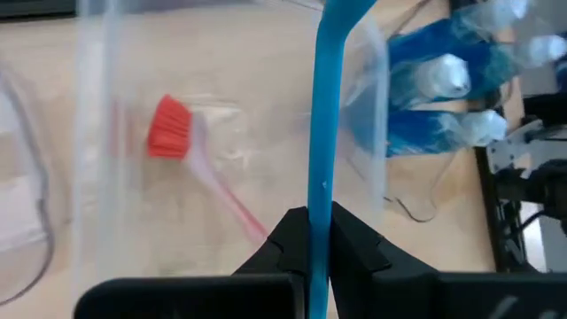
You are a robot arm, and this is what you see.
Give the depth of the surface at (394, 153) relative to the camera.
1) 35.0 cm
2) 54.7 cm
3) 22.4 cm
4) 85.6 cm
1
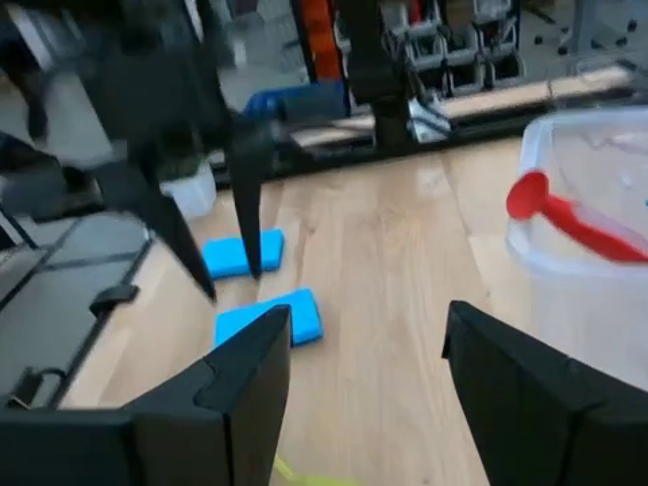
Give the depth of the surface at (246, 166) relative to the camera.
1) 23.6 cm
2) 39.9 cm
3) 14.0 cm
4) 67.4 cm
1
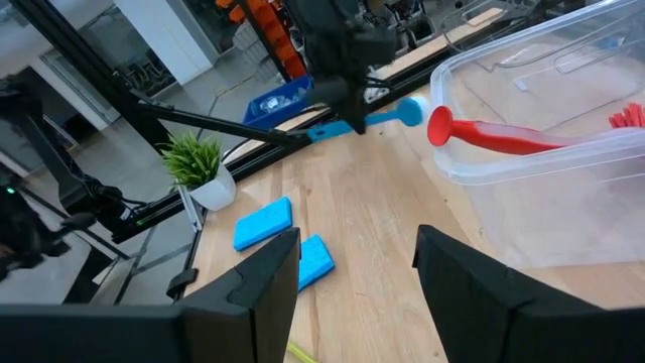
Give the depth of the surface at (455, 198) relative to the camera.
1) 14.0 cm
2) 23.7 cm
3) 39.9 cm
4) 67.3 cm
3
